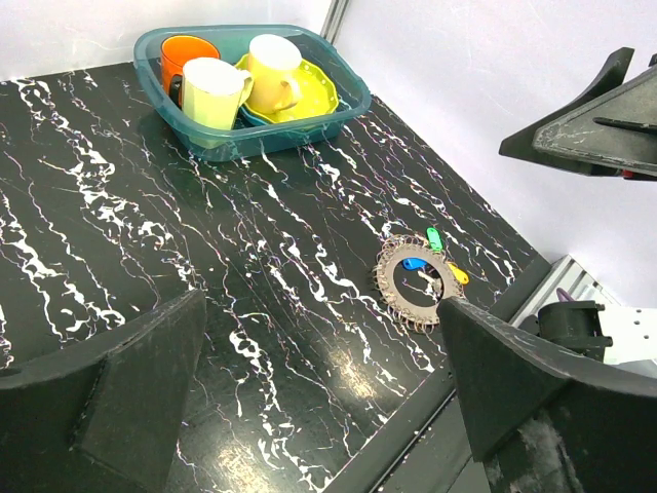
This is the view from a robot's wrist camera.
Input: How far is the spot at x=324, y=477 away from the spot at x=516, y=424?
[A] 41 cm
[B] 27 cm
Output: A
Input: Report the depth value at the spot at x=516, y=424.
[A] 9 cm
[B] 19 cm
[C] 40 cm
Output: A
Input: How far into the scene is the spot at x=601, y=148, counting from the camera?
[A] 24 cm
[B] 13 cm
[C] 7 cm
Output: A
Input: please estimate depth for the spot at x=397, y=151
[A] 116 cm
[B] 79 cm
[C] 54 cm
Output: B
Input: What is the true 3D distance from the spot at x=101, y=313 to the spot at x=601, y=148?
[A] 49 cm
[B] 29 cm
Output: A
